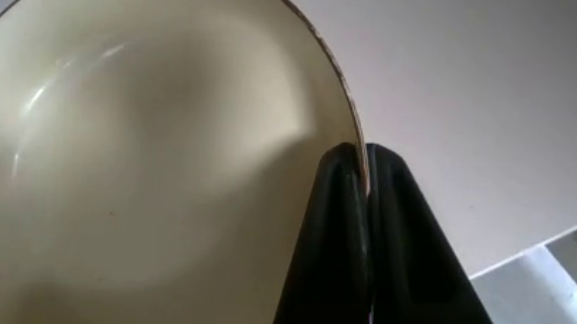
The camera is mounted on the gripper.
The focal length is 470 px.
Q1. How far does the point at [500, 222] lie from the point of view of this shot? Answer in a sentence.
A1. The point at [500, 222] appears at a camera distance of 15.5 centimetres.

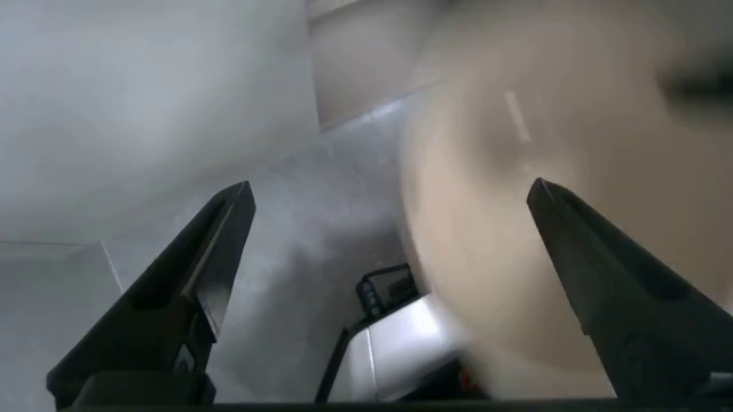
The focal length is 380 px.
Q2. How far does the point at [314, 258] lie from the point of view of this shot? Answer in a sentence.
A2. The point at [314, 258] appears at a camera distance of 71.3 centimetres.

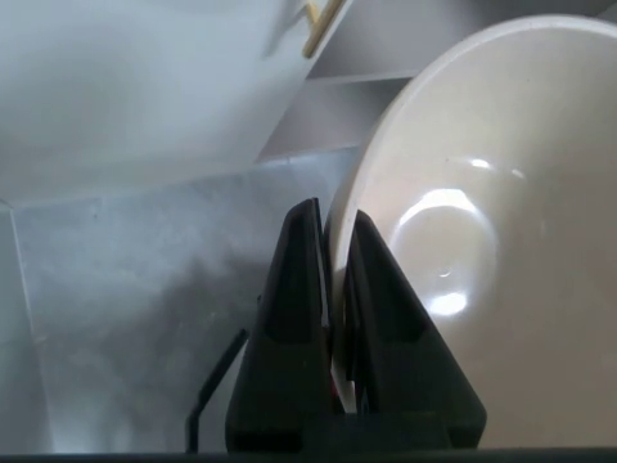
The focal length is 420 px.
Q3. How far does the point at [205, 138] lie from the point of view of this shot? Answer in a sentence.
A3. The point at [205, 138] appears at a camera distance of 55.2 centimetres.

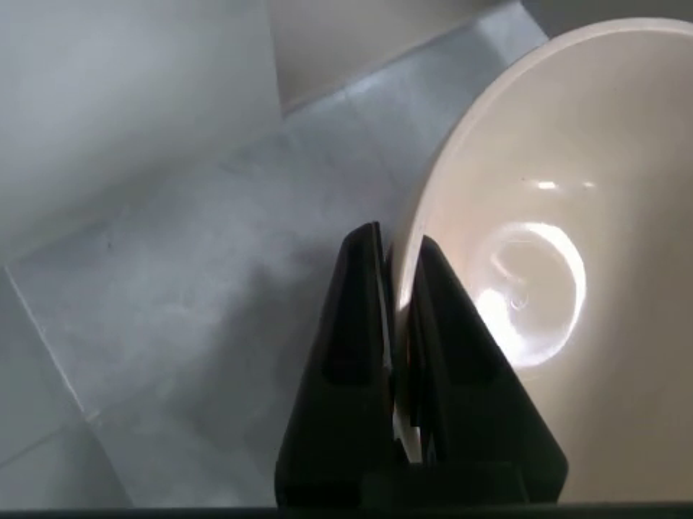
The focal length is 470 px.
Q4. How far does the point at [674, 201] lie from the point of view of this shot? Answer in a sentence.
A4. The point at [674, 201] appears at a camera distance of 15.4 centimetres.

